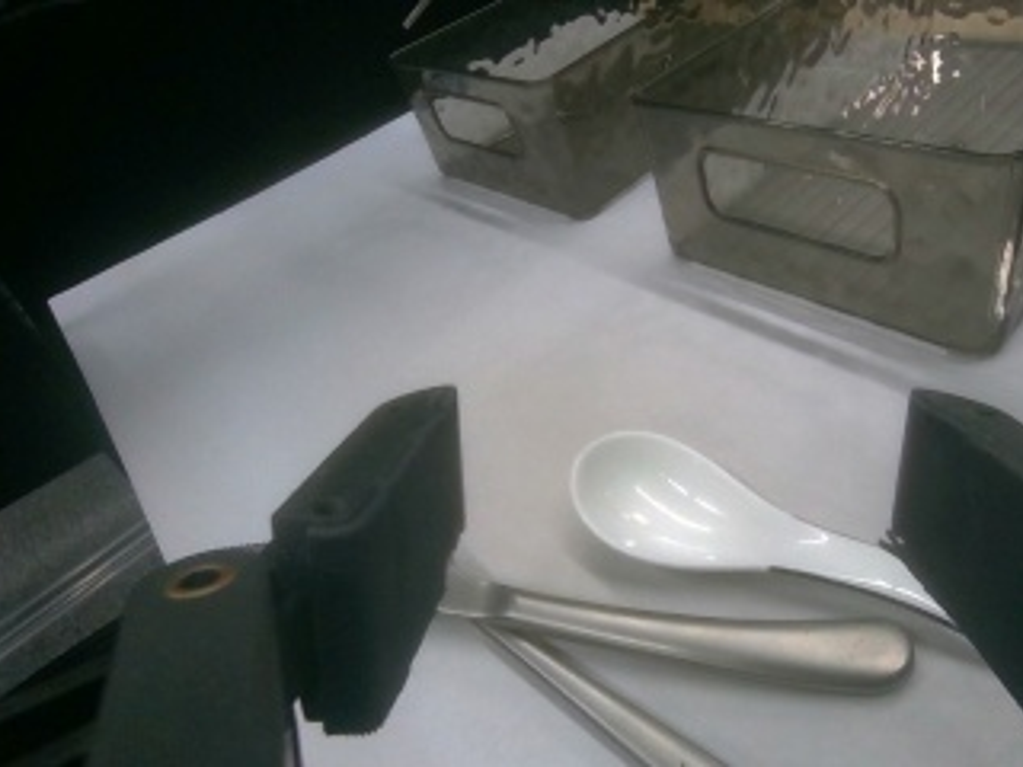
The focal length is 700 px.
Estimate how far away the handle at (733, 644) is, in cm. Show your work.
Physical size ≈ 10.2 cm
Opposite edges: (521, 627), (910, 660)
Size in the image = √((910 - 521)² + (660 - 627)²) = 390 px
Distance from the camera = focal length · physical size / size in the image = 700 · 10.2 / 390 = 18.3 cm
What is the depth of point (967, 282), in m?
0.222
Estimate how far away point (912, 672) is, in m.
0.172
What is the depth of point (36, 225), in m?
0.741
